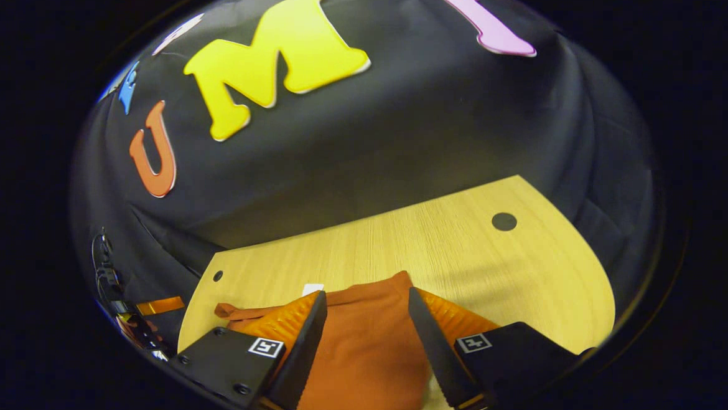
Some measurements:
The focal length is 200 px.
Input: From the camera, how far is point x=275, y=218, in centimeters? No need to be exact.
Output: The camera is separated from point x=275, y=218 by 47 centimeters.
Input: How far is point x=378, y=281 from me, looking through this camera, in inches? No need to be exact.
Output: The camera sees point x=378, y=281 at a depth of 13 inches.
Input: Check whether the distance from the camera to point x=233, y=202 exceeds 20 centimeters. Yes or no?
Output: Yes
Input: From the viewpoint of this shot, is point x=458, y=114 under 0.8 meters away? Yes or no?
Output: Yes
